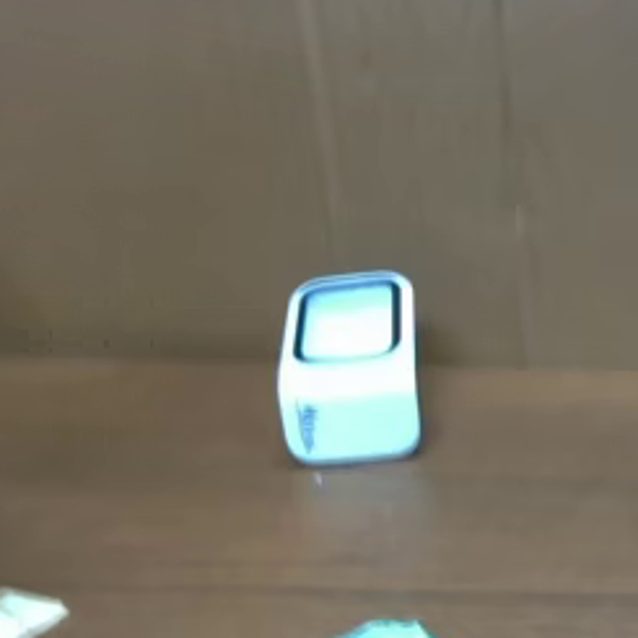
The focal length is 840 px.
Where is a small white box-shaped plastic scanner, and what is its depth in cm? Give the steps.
Location: (346, 385)
Edge pixels: (277, 371), (412, 365)
Apparent size = sqrt((412 - 277)**2 + (371 - 365)**2) = 135 px
Real size ~ 8.9 cm
Depth = focal length * real size / apparent size = 840 * 8.9 / 135 = 55.4 cm
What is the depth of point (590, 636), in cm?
37.9
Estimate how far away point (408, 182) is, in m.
0.626
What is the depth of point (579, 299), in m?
0.616
